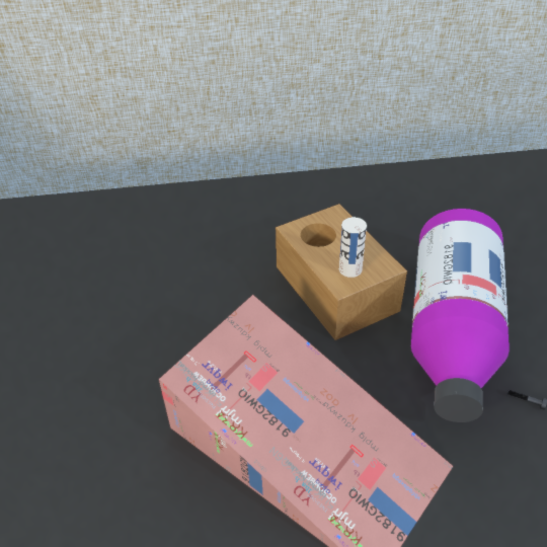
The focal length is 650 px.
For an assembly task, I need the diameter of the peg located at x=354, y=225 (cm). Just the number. 1.7
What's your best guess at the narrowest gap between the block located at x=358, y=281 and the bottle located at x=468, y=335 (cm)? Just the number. 0.8
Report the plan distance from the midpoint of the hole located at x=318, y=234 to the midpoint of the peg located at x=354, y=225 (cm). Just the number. 4.6
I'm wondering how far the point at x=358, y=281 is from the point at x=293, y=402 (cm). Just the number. 11.0
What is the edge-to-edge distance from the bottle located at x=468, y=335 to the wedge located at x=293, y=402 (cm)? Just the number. 2.0
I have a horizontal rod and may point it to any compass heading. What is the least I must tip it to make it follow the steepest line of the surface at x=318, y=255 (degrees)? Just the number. 0
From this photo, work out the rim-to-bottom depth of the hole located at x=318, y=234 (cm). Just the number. 2.3
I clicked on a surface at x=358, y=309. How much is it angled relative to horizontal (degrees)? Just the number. 90
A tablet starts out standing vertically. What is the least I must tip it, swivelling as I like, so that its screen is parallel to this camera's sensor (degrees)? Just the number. 44
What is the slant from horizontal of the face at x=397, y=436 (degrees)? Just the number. 19
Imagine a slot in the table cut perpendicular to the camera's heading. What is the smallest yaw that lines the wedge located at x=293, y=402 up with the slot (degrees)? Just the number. 39
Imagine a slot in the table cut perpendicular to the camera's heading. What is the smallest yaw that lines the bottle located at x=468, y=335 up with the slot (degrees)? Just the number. 78
